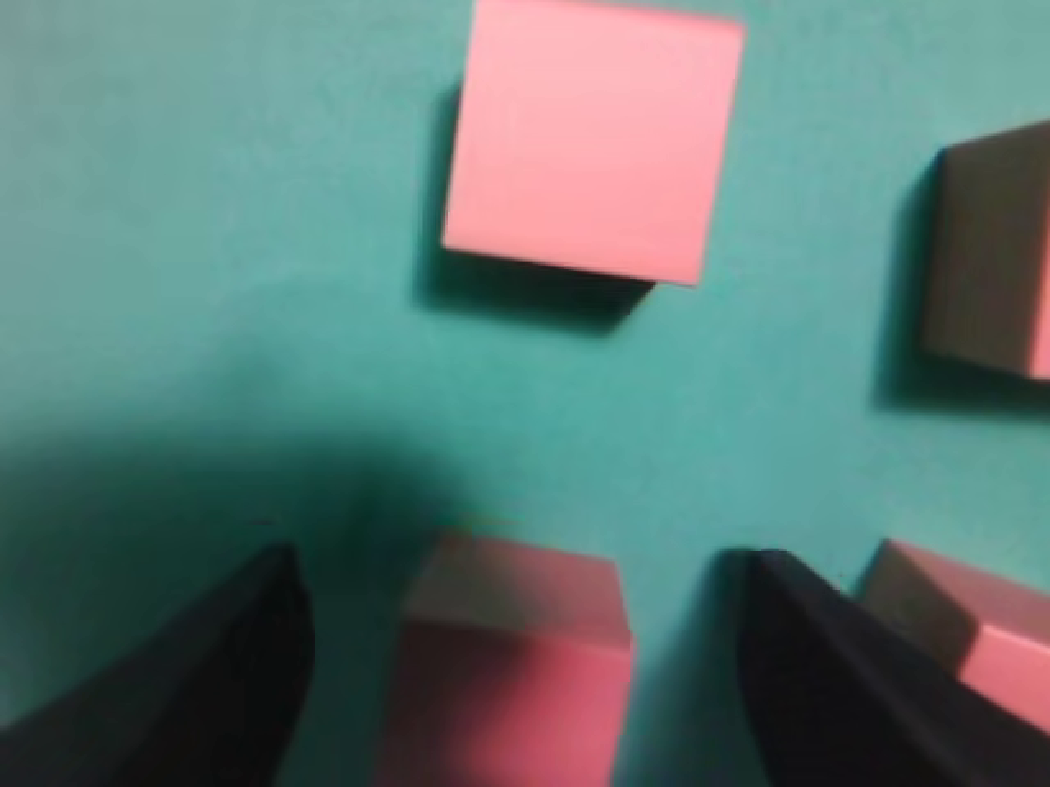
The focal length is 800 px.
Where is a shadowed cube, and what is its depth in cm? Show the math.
Location: (990, 282)
Endpoints: (986, 138), (986, 364)
Size in pixels = 364 - 138 = 226 px
Real size ~ 3.1 cm
Depth = focal length * real size / size in pixels = 800 * 3.1 / 226 = 11.0 cm
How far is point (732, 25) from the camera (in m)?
0.092
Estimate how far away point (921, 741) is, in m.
0.072
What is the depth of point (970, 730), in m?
0.074
